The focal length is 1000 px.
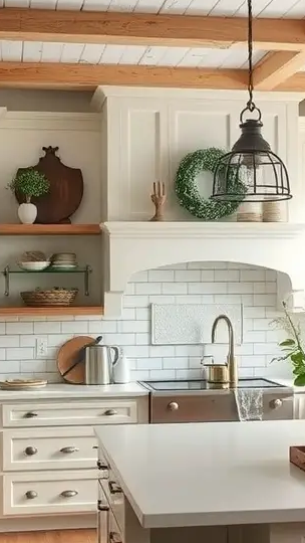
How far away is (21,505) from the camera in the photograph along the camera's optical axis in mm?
5699

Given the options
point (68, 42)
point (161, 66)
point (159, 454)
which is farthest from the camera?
point (161, 66)

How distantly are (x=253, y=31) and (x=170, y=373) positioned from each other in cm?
237

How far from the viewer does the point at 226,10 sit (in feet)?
15.7

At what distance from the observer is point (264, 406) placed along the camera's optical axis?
19.1ft

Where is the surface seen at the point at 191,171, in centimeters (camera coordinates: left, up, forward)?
(-22, 58, 584)

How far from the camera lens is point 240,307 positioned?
21.3 ft

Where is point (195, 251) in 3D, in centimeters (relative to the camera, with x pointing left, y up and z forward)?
(-25, 12, 596)

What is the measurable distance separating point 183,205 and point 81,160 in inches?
29.6

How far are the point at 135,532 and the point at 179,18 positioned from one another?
8.99 feet

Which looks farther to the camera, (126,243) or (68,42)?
(126,243)

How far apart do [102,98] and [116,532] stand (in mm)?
3269

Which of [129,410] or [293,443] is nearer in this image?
[293,443]

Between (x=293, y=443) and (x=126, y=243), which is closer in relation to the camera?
(x=293, y=443)

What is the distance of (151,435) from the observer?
3.97m

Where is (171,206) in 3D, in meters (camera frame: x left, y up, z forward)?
(-0.11, 0.38, 5.99)

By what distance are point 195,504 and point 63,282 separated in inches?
148

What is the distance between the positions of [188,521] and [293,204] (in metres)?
3.77

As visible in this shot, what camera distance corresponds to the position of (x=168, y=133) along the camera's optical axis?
599 centimetres

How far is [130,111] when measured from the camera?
5954mm

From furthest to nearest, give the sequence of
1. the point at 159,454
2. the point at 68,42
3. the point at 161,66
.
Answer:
the point at 161,66 → the point at 68,42 → the point at 159,454

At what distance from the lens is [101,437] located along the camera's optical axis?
3976 mm

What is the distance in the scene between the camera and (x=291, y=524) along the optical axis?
281 centimetres
